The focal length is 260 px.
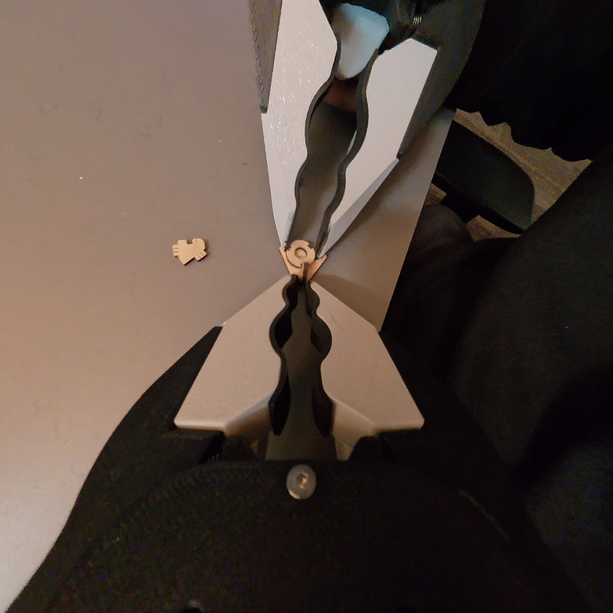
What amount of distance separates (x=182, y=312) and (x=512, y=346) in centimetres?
17.7

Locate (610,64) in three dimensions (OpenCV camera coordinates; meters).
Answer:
(0.216, -0.172, 0.183)

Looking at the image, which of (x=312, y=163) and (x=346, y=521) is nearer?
(x=346, y=521)

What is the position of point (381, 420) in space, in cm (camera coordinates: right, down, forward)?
(1.9, 2.9, 6.5)

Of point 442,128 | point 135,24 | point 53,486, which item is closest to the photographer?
point 53,486

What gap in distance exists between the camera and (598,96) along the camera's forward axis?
7.87 inches

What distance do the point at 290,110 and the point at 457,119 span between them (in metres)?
1.508

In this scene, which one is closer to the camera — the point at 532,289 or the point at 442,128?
the point at 532,289

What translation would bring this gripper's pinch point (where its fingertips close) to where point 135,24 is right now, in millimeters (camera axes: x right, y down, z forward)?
(-111, -168, 14)

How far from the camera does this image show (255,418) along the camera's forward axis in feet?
0.219

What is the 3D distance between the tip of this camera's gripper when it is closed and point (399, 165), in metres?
0.134

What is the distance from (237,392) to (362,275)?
124mm

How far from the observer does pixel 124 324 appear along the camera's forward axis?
0.127m

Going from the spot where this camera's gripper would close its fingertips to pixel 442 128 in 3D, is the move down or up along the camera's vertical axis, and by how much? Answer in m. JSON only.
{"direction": "up", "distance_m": 0.144}

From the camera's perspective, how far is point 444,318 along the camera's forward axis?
0.170 metres

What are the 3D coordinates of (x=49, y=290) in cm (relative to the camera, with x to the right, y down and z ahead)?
(-12.1, -0.8, 12.1)

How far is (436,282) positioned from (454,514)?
172 mm

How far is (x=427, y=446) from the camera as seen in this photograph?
60mm

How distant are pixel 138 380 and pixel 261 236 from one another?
10.1 centimetres

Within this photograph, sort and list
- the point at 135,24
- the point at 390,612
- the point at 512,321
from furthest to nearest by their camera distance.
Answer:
the point at 135,24
the point at 512,321
the point at 390,612

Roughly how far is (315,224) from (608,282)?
0.509ft

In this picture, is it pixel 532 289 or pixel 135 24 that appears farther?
pixel 135 24

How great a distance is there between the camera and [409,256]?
0.749 feet

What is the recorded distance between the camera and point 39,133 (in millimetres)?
135

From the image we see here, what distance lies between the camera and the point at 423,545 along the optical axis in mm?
42

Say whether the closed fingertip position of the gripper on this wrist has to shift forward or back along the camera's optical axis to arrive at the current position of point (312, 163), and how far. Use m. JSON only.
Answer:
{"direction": "forward", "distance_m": 0.029}

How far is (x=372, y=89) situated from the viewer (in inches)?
4.44
